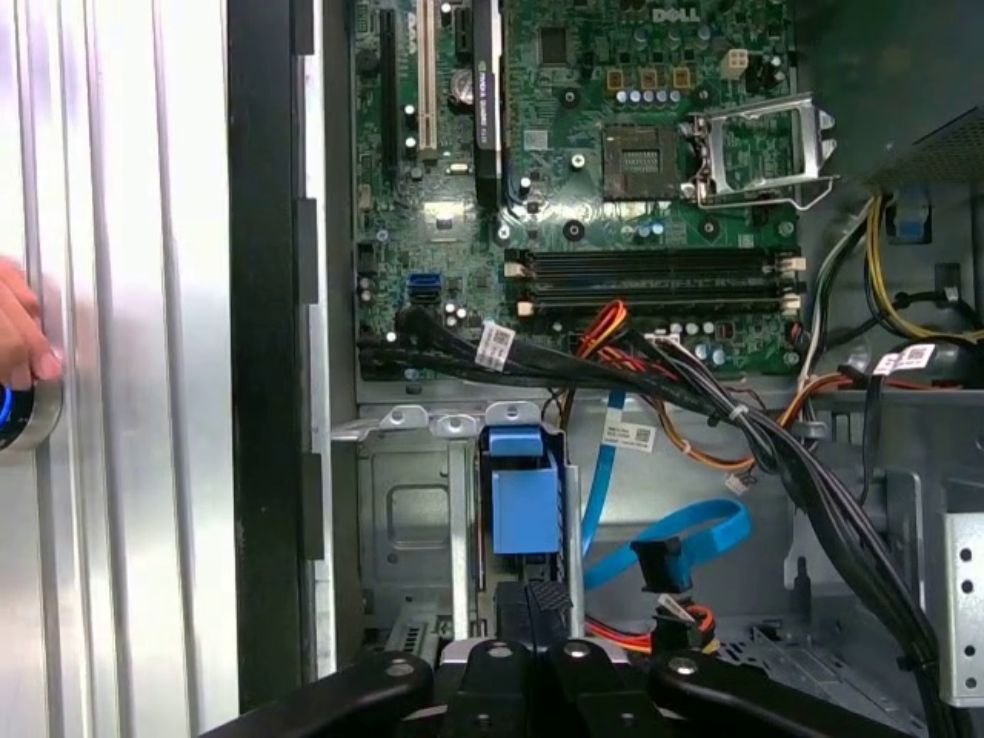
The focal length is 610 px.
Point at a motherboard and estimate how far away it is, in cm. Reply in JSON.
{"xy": [534, 154], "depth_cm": 34.0}
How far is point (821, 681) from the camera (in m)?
0.287
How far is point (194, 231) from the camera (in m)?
0.356
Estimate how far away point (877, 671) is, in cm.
28.2
